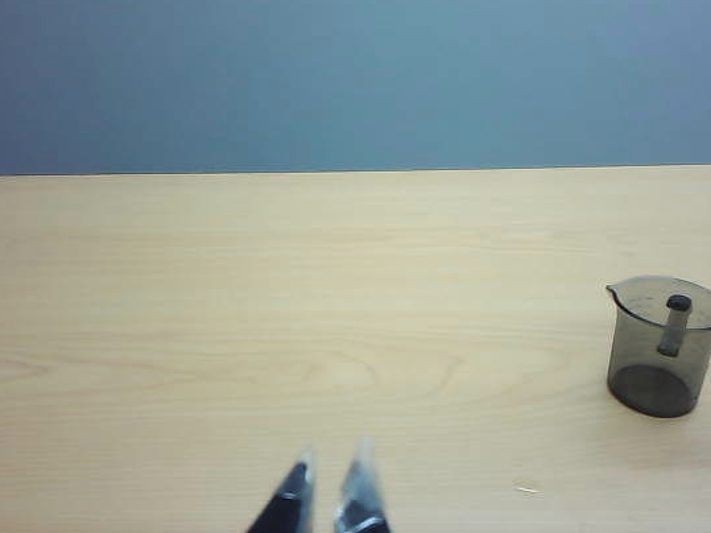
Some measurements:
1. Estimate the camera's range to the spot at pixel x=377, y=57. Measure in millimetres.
659 millimetres
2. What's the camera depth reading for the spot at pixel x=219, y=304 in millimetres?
462 millimetres
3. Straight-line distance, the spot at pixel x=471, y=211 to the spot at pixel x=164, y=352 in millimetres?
329 millimetres
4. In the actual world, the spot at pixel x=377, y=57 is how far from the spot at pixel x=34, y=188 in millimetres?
419 millimetres
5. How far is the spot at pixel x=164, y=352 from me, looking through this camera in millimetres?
410 millimetres
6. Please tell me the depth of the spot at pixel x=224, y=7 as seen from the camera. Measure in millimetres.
643 millimetres
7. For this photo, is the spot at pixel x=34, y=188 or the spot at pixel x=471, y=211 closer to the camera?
the spot at pixel x=471, y=211
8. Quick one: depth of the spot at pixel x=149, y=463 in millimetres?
323 millimetres
